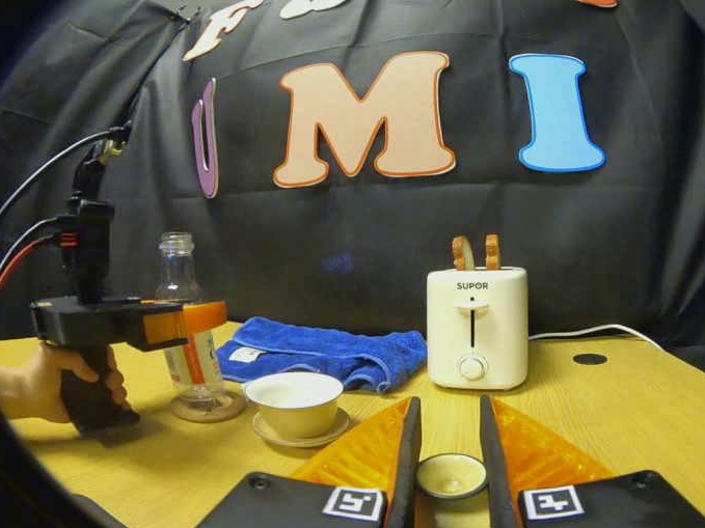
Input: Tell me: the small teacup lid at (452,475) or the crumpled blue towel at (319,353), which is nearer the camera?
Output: the small teacup lid
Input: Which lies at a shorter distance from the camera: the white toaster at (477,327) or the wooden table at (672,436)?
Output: the wooden table
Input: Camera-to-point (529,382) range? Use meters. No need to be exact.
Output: 0.37m
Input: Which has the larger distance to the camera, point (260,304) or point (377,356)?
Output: point (260,304)
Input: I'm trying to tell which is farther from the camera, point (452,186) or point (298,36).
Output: point (298,36)
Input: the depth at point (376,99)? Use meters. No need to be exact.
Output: 0.60m
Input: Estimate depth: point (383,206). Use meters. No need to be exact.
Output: 0.63m
